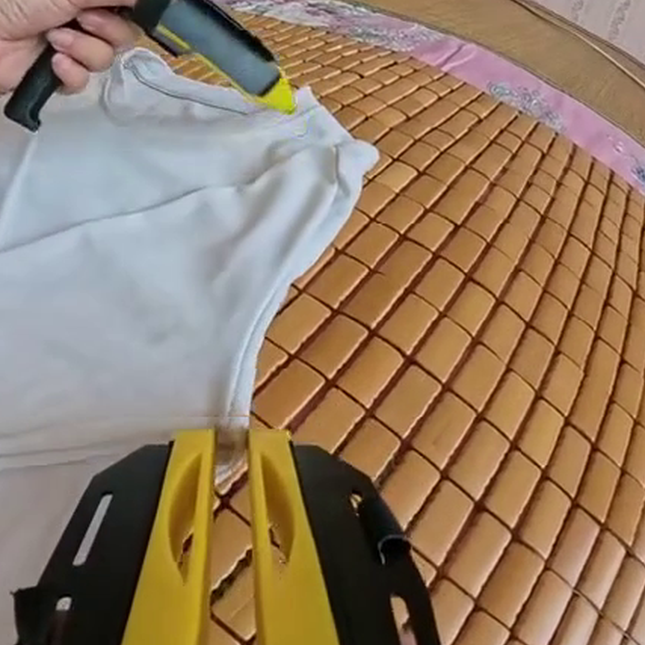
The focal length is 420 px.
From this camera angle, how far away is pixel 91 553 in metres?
0.062

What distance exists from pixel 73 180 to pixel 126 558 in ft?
0.881

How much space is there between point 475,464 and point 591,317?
0.454ft

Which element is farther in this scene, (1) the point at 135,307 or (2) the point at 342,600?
(1) the point at 135,307

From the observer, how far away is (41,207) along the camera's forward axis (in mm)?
233

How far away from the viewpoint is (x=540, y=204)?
0.301 meters

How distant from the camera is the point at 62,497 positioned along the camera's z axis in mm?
136

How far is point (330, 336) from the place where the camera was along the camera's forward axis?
20.2 cm

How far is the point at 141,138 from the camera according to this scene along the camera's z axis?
28.1 centimetres

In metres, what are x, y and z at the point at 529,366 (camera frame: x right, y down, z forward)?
(0.109, 0.018, 0.213)

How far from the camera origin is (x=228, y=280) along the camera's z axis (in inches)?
8.21

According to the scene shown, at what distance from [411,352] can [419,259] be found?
0.062 meters

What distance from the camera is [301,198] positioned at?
247 mm

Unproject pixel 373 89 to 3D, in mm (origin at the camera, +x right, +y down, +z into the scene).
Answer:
(52, -209, 364)

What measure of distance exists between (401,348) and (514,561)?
4.28 inches

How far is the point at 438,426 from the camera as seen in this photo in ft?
0.604

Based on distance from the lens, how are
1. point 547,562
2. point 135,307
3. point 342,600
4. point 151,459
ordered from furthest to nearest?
point 135,307
point 547,562
point 151,459
point 342,600

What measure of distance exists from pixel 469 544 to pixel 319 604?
0.120 meters

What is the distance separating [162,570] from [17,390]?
5.87 inches

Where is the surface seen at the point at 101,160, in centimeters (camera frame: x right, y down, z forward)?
(-14.5, -12.0, 26.4)

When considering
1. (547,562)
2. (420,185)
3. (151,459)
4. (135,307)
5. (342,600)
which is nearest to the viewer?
(342,600)

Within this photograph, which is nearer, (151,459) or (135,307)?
(151,459)
